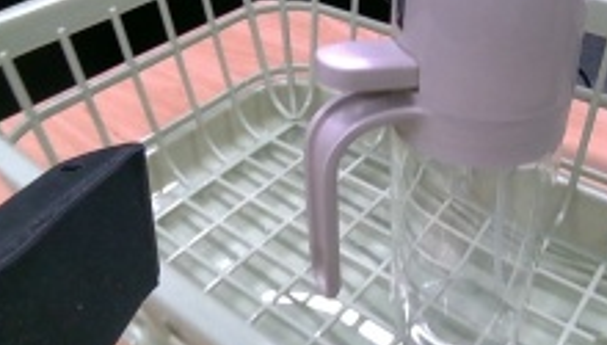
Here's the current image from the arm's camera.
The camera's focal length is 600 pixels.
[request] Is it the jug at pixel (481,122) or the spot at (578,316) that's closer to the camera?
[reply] The jug at pixel (481,122)
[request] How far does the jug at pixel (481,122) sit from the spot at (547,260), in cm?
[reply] 16.2 cm
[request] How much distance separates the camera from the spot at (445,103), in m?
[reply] 0.167 m
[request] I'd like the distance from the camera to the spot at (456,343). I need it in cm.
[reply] 24.3 cm
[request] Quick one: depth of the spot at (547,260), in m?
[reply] 0.297 m
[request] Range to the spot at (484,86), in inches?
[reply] 6.2 in
